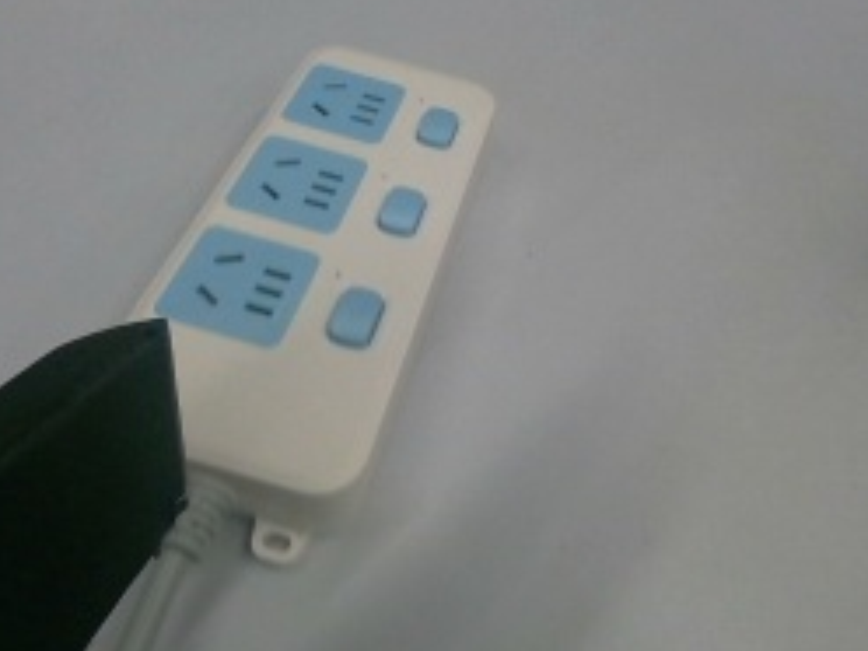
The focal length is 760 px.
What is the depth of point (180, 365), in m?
0.189
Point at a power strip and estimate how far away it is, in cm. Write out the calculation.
Position in the image: (292, 288)
Endpoints: (173, 253), (414, 339)
Size in the image = sqrt((414 - 173)**2 + (339 - 253)**2) = 256 px
Actual size ~ 7.1 cm
Depth = focal length * actual size / size in the image = 760 * 7.1 / 256 = 21.1 cm
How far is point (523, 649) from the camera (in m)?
0.189
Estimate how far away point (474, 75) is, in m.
0.329
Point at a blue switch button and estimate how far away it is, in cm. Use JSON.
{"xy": [351, 323], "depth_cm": 20.4}
